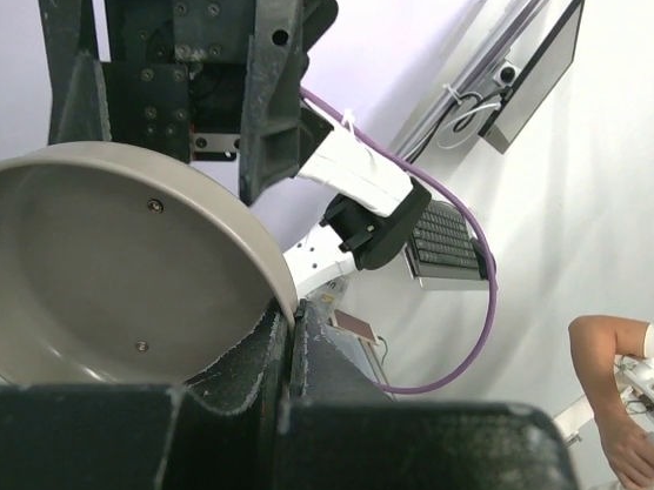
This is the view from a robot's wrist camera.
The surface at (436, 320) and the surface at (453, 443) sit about 140.1 centimeters from each other.
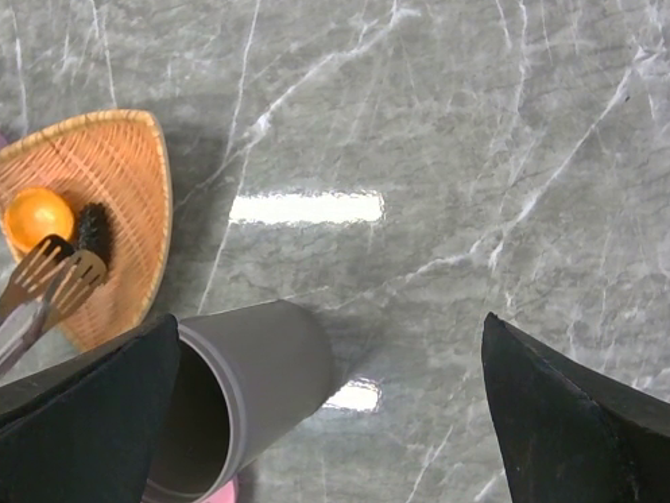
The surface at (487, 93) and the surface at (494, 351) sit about 29.7 centimeters from each other.
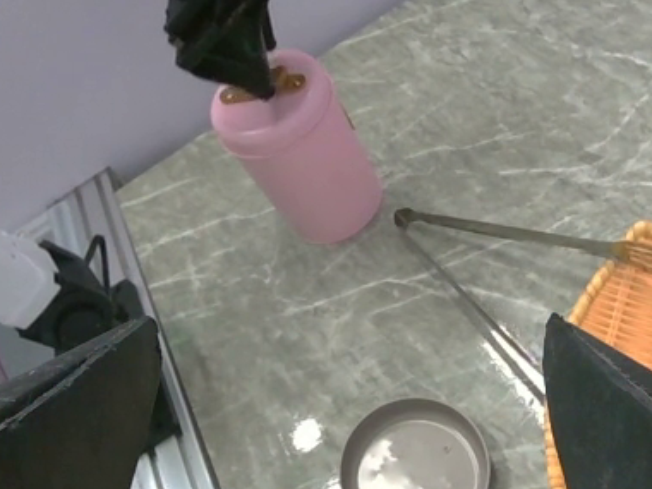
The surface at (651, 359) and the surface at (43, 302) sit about 47.6 centimeters from each other.
